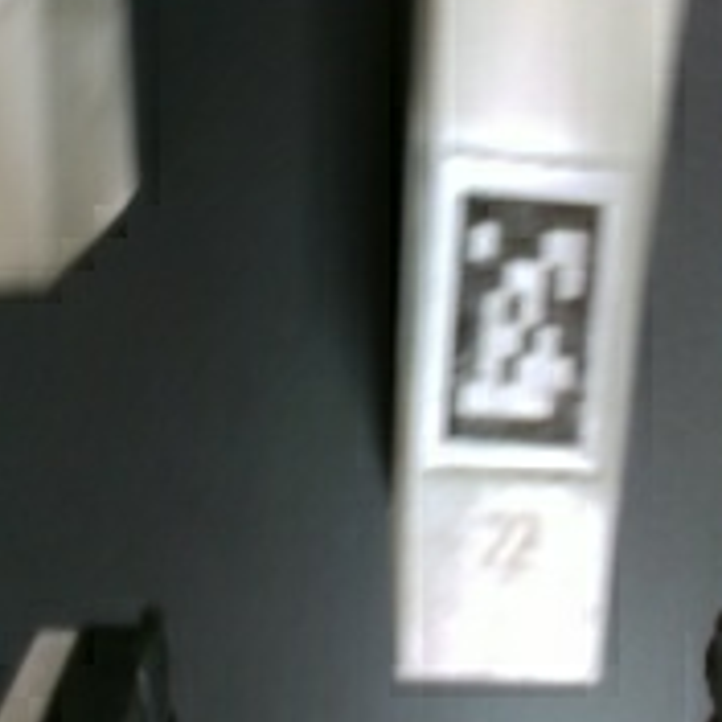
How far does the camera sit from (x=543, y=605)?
4.00 inches

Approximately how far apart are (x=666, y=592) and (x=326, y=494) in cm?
7.0

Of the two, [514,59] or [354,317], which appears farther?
[354,317]

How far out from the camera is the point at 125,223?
0.116 meters

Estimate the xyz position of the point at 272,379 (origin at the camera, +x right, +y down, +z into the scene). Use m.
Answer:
(-0.016, 0.002, 0.121)

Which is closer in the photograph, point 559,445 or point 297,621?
point 559,445

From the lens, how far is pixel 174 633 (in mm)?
129

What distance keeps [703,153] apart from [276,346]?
80mm

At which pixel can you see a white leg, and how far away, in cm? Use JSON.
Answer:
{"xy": [531, 289], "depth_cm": 9.3}

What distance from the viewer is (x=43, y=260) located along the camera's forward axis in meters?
0.084

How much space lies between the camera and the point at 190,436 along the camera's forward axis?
122mm

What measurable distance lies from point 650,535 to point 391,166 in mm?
67

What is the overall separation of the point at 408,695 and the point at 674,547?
0.185ft

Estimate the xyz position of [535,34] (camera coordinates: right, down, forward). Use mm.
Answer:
(24, -25, 86)

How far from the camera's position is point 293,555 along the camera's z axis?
126mm

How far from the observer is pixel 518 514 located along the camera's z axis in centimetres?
9.9

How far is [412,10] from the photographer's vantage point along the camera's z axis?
0.110 meters
